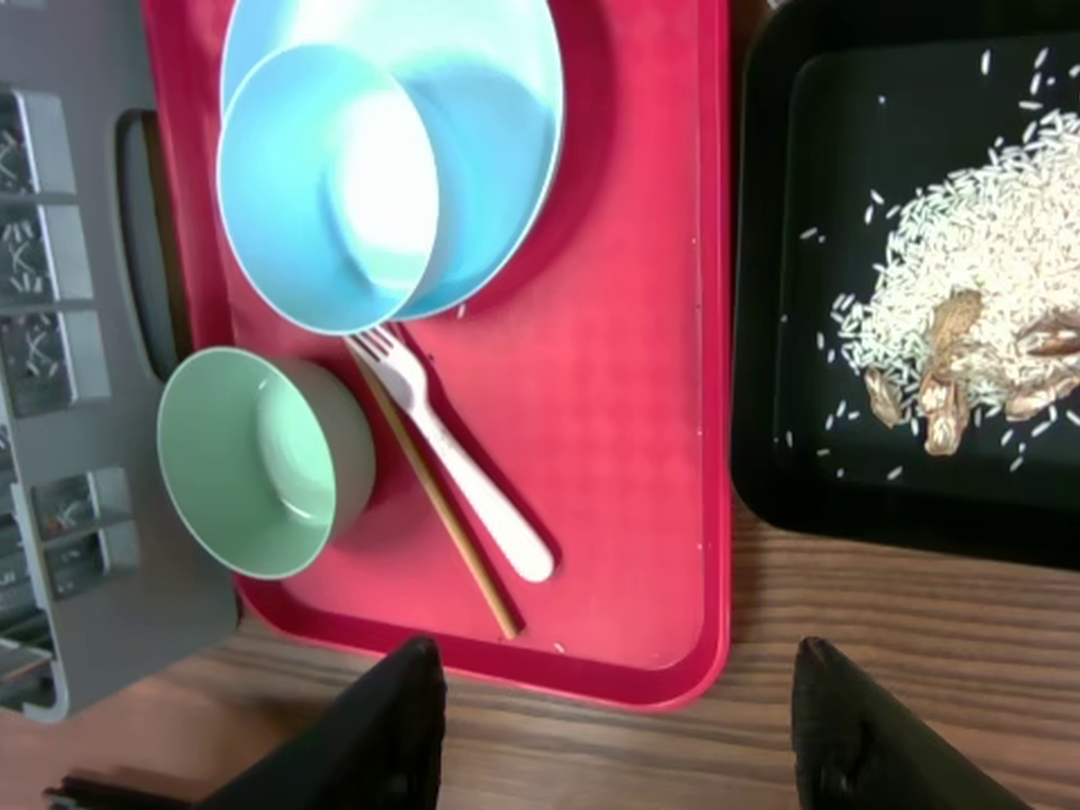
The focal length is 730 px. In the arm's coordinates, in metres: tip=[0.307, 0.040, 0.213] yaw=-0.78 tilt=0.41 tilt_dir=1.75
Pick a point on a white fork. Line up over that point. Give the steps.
White fork: at (381, 349)
Where the gripper would land: (800, 389)
Error right in the picture ≈ -0.206 m
Error up in the picture ≈ 0.007 m
Picture right, in the arm's axes = (cos(yaw), sin(yaw)) = (cos(-0.78), sin(-0.78)) = (0.711, -0.703)
Picture up, in the arm's axes = (-sin(yaw), cos(yaw)) = (0.703, 0.711)
Move = error right · picture right + error up · picture up = -0.206 · (0.711, -0.703) + 0.007 · (0.703, 0.711) = (-0.142, 0.150) m
Goal = tip + move = (0.307, 0.040) + (-0.142, 0.150) = (0.165, 0.190) m
Distance to move = √((-0.142)² + 0.150²) = 0.207 m
Already lined up (within 0.02 m)? 0.207 ≥ 0.02, so no
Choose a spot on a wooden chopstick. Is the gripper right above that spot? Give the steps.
Wooden chopstick: at (455, 527)
Where the gripper would land: (800, 389)
Error right in the picture ≈ -0.167 m
Error up in the picture ≈ -0.083 m
Picture right, in the arm's axes = (cos(yaw), sin(yaw)) = (cos(-0.78), sin(-0.78)) = (0.711, -0.703)
Picture up, in the arm's axes = (-sin(yaw), cos(yaw)) = (0.703, 0.711)
Move = error right · picture right + error up · picture up = -0.167 · (0.711, -0.703) + (-0.083) · (0.703, 0.711) = (-0.177, 0.058) m
Goal = tip + move = (0.307, 0.040) + (-0.177, 0.058) = (0.130, 0.098) m
Distance to move = √((-0.177)² + 0.058²) = 0.186 m
Lined up (within 0.02 m)? 0.186 ≥ 0.02, so no
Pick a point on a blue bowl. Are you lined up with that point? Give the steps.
Blue bowl: at (325, 147)
Where the gripper would land: (800, 389)
Error right in the picture ≈ -0.231 m
Error up in the picture ≈ 0.106 m
Picture right, in the arm's axes = (cos(yaw), sin(yaw)) = (cos(-0.78), sin(-0.78)) = (0.711, -0.703)
Picture up, in the arm's axes = (-sin(yaw), cos(yaw)) = (0.703, 0.711)
Move = error right · picture right + error up · picture up = -0.231 · (0.711, -0.703) + 0.106 · (0.703, 0.711) = (-0.090, 0.238) m
Goal = tip + move = (0.307, 0.040) + (-0.090, 0.238) = (0.217, 0.278) m
Distance to move = √((-0.090)² + 0.238²) = 0.254 m
Lined up (within 0.02 m)? 0.254 ≥ 0.02, so no
